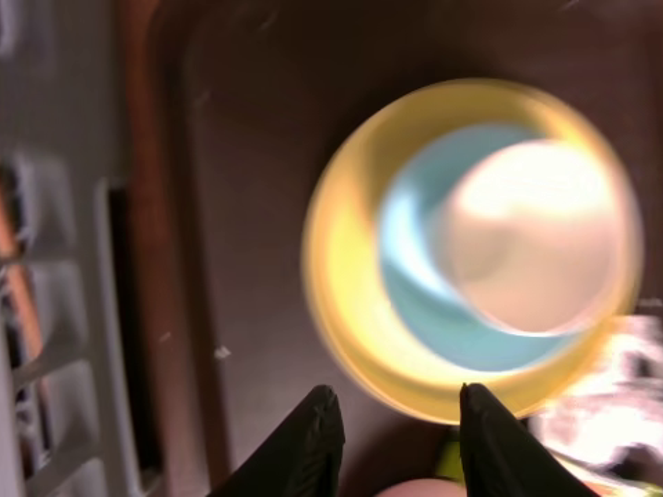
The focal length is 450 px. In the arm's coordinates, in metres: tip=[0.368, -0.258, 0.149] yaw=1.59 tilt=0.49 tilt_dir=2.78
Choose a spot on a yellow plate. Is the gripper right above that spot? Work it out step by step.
Yellow plate: pixel (395, 367)
Where the gripper would land: (340, 314)
Offset right in the picture ~ 0.030 m
Offset up in the picture ~ -0.031 m
Picture right, in the arm's axes = (cos(yaw), sin(yaw)) = (cos(1.59), sin(1.59)) = (-0.019, 1.000)
Picture up, in the arm's axes = (-sin(yaw), cos(yaw)) = (-1.000, -0.019)
Move = offset right * picture right + offset up * picture up = 0.030 * (-0.019, 1.000) + (-0.031) * (-1.000, -0.019) = (0.030, 0.031) m
Target = tip + move = (0.368, -0.258) + (0.030, 0.031) = (0.398, -0.227) m
Distance to move = sqrt(0.030**2 + 0.031**2) = 0.043 m
Lined up (within 0.02 m)? 0.043 >= 0.02, so no
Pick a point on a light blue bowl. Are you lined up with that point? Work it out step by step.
Light blue bowl: pixel (466, 147)
Where the gripper would land: (340, 314)
Offset right in the picture ~ 0.063 m
Offset up in the picture ~ 0.087 m
Picture right, in the arm's axes = (cos(yaw), sin(yaw)) = (cos(1.59), sin(1.59)) = (-0.019, 1.000)
Picture up, in the arm's axes = (-sin(yaw), cos(yaw)) = (-1.000, -0.019)
Move = offset right * picture right + offset up * picture up = 0.063 * (-0.019, 1.000) + 0.087 * (-1.000, -0.019) = (-0.088, 0.061) m
Target = tip + move = (0.368, -0.258) + (-0.088, 0.061) = (0.280, -0.197) m
Distance to move = sqrt((-0.088)**2 + 0.061**2) = 0.107 m
Lined up (within 0.02 m)? 0.107 >= 0.02, so no
